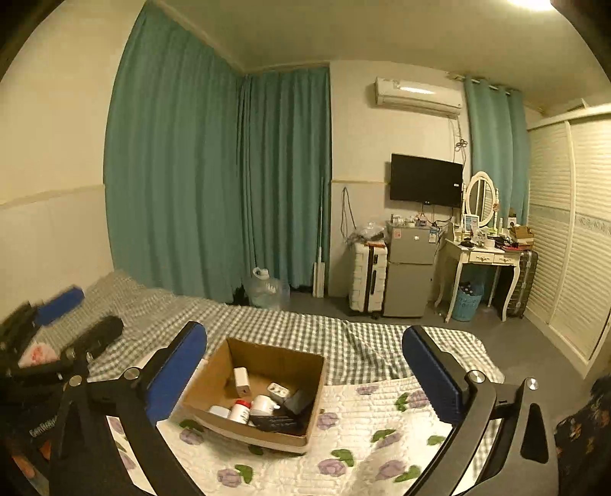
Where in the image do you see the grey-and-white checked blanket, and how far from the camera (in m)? (306, 329), 0.65 m
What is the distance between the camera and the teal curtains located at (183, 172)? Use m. roughly 1.42 m
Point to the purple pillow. I can't see the purple pillow here.
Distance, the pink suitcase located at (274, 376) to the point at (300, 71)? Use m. I don't see any pink suitcase in this image.
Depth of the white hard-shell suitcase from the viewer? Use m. roughly 1.87 m
